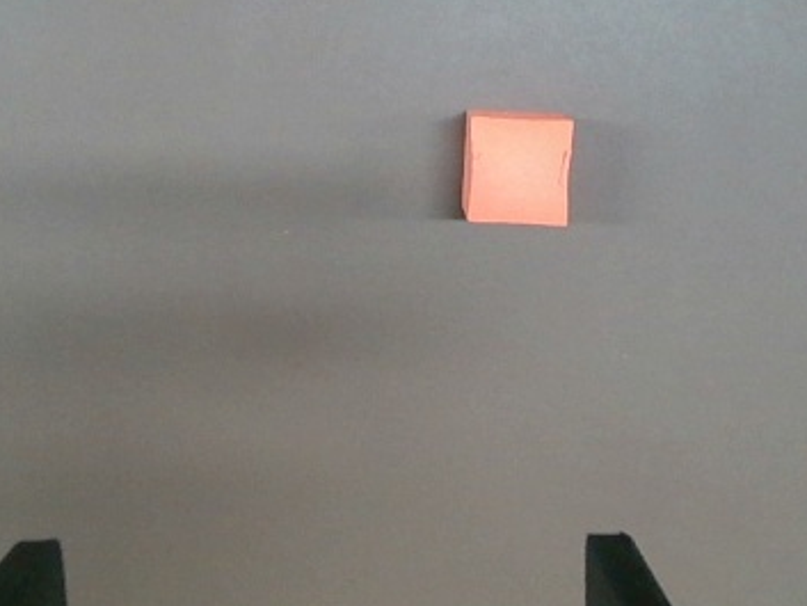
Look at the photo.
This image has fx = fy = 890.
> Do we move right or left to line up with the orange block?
right
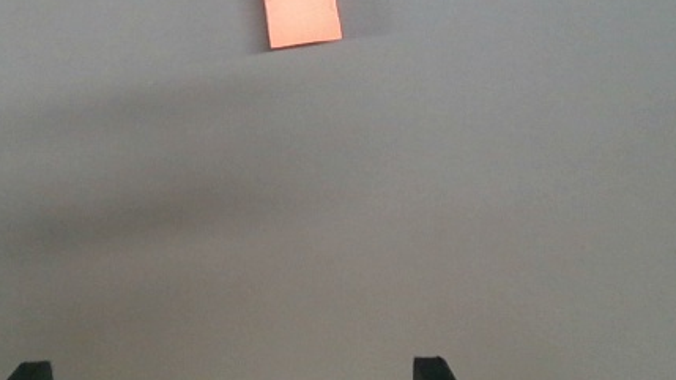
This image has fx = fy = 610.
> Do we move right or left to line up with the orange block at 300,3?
right
